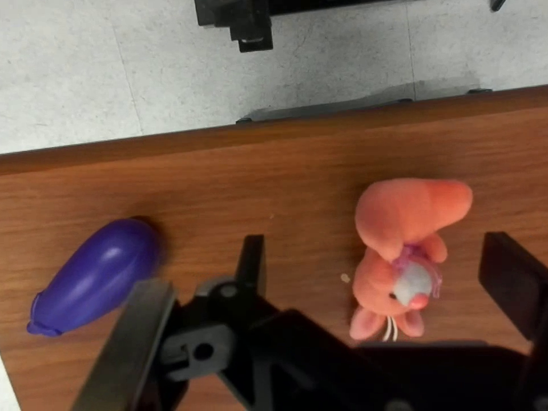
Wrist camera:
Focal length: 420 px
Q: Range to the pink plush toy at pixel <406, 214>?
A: 0.157 m
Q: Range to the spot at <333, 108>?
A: 0.927 m
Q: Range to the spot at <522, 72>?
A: 0.860 m
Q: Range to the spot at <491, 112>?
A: 0.185 m
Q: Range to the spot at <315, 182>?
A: 0.202 m
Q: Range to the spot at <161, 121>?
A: 0.978 m
